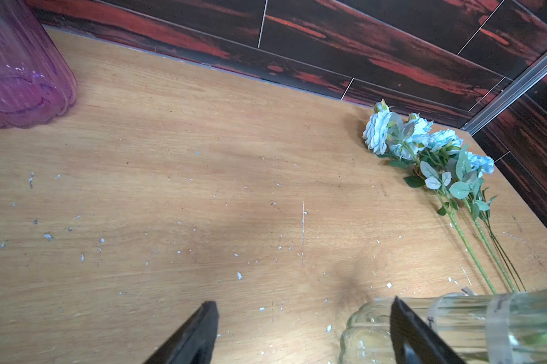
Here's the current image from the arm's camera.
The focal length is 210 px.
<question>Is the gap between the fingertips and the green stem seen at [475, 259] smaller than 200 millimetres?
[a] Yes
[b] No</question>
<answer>b</answer>
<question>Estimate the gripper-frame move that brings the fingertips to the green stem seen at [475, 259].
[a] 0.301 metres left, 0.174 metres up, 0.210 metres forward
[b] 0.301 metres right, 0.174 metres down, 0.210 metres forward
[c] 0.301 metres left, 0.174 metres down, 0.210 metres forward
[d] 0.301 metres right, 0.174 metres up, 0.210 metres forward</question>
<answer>b</answer>
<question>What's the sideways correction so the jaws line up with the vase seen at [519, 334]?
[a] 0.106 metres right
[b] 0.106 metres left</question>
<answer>a</answer>
